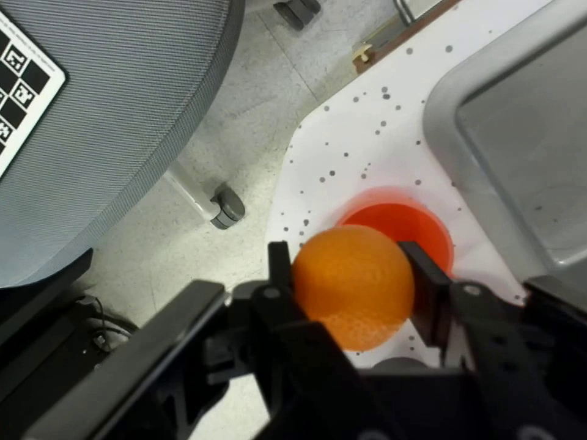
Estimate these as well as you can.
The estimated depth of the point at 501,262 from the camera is 24.1 cm.
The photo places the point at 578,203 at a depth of 27.9 cm.
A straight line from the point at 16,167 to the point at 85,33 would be 13.6 cm long.
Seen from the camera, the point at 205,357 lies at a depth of 10.9 cm.
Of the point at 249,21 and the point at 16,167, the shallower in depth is the point at 16,167.
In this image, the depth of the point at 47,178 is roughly 37.8 cm.
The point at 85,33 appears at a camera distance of 33.2 cm.
